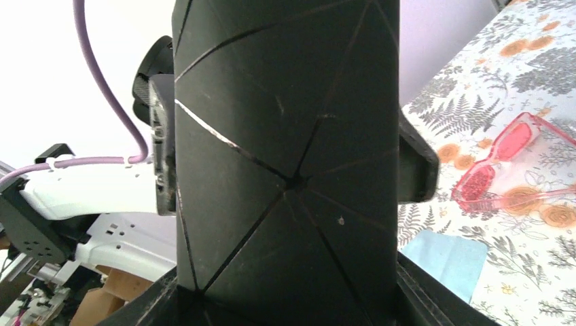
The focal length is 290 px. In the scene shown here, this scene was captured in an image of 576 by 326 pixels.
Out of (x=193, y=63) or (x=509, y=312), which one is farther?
(x=509, y=312)

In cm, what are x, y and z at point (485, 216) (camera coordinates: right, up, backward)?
(25.0, -6.5, -36.8)

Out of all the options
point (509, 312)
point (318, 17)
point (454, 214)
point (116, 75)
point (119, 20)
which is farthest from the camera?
point (116, 75)

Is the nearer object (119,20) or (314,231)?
(314,231)

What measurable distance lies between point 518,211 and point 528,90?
21.4cm

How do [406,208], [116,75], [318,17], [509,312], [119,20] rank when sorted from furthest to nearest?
[116,75] → [119,20] → [406,208] → [509,312] → [318,17]

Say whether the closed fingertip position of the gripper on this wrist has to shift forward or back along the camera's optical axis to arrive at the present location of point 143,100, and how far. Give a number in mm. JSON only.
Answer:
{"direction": "forward", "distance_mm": 125}

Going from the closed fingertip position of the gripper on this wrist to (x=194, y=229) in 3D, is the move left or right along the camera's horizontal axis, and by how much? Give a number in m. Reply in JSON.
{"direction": "left", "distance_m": 0.027}

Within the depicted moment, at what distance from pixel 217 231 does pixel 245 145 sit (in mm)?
23

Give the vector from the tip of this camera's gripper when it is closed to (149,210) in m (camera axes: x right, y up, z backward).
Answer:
(-0.151, -0.014, -0.214)

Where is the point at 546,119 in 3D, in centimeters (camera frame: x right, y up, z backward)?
(34.6, 6.1, -38.8)

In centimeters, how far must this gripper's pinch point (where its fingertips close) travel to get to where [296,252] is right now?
2.6

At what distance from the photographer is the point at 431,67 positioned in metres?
0.687

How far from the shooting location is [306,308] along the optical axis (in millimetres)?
73

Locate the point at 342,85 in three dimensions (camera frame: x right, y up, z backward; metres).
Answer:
(0.013, 0.019, -0.070)

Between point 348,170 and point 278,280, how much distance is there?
3.2 centimetres

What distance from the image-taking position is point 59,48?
0.559 m

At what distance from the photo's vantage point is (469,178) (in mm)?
418

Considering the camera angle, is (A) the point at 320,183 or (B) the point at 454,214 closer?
(A) the point at 320,183

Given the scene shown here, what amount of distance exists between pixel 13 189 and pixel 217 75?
1.164 feet

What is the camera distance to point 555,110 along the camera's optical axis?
0.387m

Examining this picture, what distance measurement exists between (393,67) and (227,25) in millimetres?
42

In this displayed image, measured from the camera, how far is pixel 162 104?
4.66 inches

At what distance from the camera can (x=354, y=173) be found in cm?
7.1

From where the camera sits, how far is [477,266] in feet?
1.109

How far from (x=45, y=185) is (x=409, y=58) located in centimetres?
70.1

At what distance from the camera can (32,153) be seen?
2.135 ft
